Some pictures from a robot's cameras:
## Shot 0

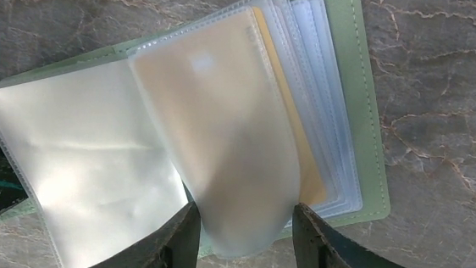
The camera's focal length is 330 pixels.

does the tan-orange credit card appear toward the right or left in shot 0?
right
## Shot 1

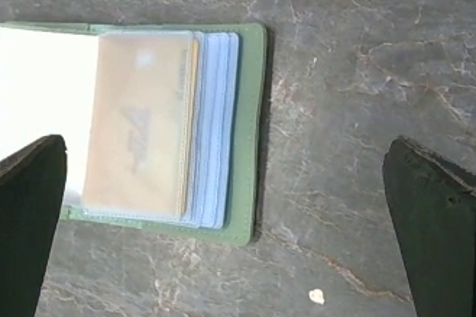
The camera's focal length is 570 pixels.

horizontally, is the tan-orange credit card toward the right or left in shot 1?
left
